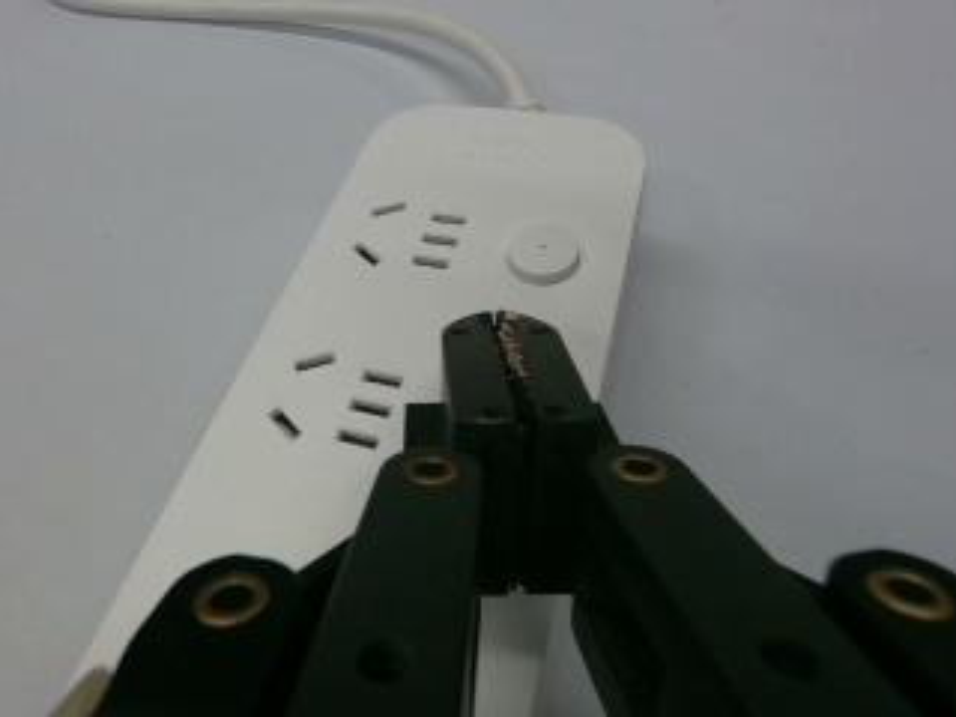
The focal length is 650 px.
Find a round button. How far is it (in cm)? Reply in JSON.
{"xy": [542, 255], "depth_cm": 12.8}
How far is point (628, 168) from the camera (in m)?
0.142
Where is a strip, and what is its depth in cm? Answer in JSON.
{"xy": [404, 282], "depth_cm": 13.2}
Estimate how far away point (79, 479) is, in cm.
15.2
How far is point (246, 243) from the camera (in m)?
0.191
